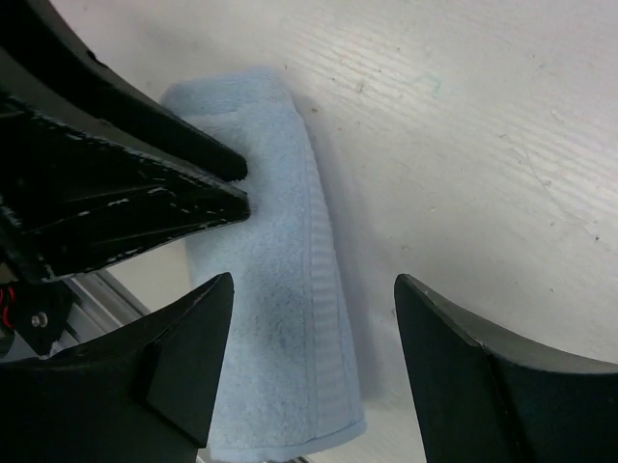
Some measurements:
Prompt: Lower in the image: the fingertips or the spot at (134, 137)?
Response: The fingertips.

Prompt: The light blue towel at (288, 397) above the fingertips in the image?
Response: No.

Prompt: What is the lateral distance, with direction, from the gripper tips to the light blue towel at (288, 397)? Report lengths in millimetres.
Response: Left 11 mm.

